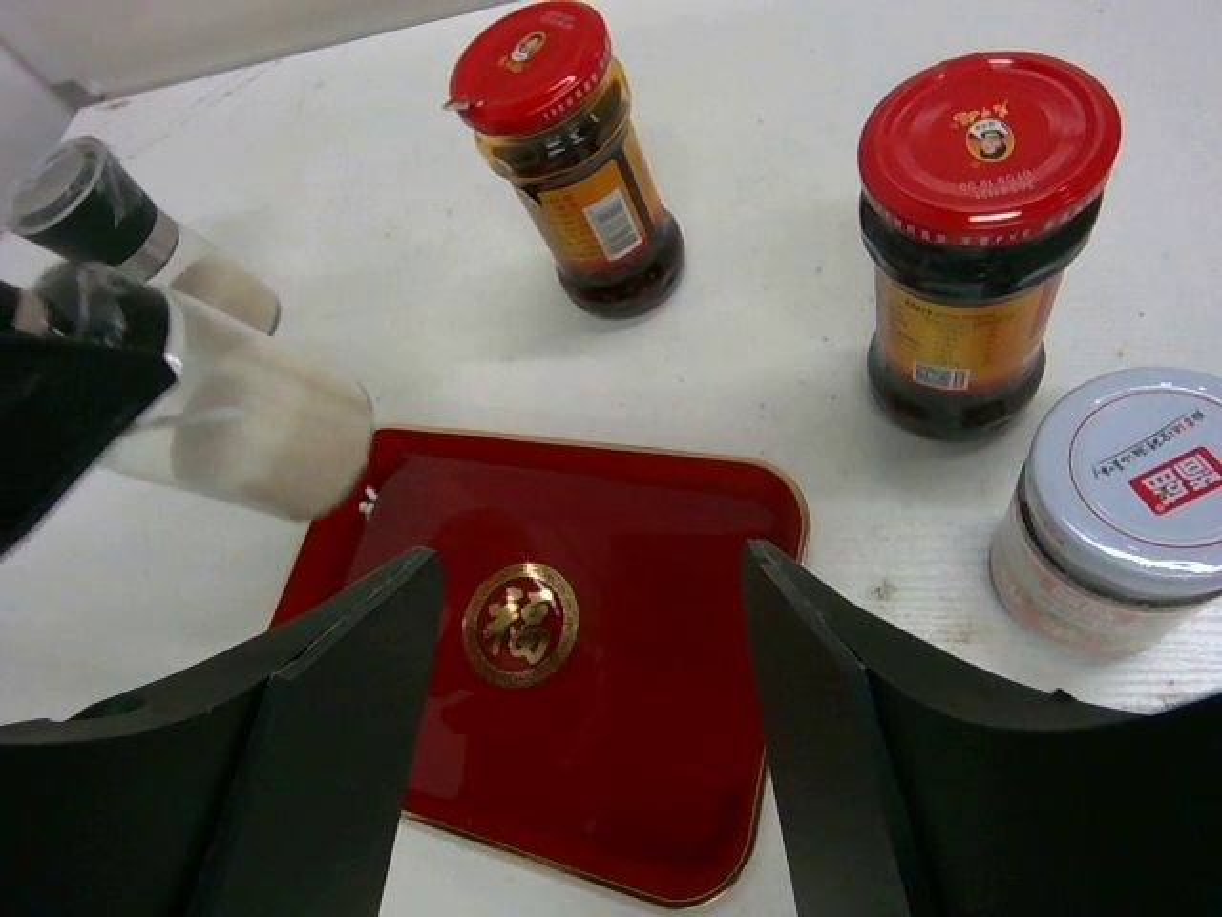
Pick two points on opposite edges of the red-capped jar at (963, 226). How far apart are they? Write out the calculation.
Real size ≈ 13.6 cm
Edge pixels: (901, 425), (1018, 52)
Apparent size = √((1018 − 901)² + (425 − 52)²) = 391 px
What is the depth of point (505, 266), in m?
0.431
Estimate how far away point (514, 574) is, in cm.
34.3
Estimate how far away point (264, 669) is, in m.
0.086
